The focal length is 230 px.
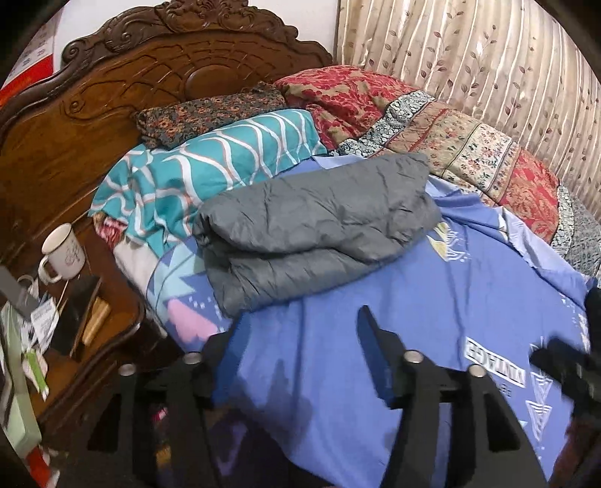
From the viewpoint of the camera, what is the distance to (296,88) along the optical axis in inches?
24.38

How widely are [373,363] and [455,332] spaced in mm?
283

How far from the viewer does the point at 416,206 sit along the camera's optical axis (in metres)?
0.402

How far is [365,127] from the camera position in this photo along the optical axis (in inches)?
24.90

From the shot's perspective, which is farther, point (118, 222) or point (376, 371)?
point (118, 222)

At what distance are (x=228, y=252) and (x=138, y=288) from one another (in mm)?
200

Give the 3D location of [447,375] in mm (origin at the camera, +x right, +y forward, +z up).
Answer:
(52, 62, -43)

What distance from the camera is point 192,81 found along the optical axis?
0.521 metres

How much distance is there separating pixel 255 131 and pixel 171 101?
0.348 metres

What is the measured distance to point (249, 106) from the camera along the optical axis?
57.7 centimetres

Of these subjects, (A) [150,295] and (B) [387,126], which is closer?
(A) [150,295]

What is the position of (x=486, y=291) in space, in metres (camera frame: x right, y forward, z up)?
(0.343, 0.324, -0.068)

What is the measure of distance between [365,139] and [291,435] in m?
0.745

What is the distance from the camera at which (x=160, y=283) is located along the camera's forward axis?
0.311m

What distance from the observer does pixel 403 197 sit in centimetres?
38.4

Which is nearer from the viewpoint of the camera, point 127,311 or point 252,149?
point 127,311

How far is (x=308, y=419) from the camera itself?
0.657ft

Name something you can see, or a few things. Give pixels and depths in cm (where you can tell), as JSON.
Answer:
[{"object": "grey jacket", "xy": [312, 229], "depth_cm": 30.2}, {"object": "patterned quilt", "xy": [462, 150], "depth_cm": 52.1}, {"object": "teal pillow", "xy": [210, 169], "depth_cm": 36.6}, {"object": "carved headboard", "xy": [132, 86]}, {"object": "white mug", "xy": [62, 253]}, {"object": "blue sheet", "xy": [394, 300], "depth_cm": 31.4}]
